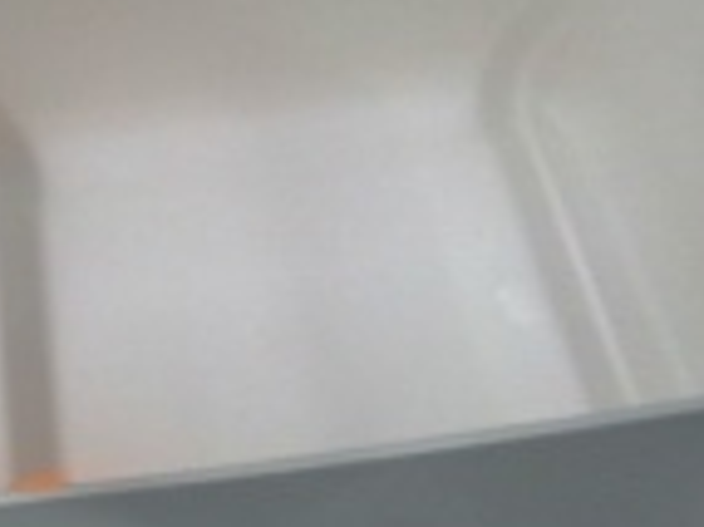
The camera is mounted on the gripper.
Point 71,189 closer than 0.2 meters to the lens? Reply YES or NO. NO
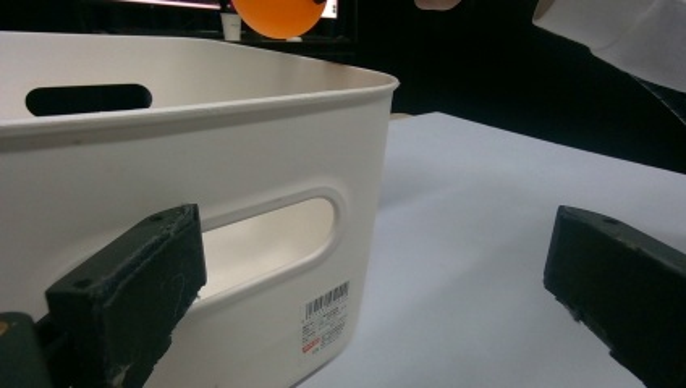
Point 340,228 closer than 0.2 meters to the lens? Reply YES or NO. YES
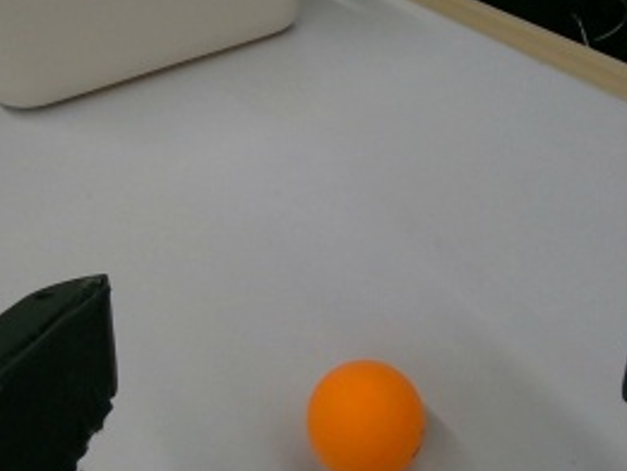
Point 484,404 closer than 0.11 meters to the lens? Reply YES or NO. NO
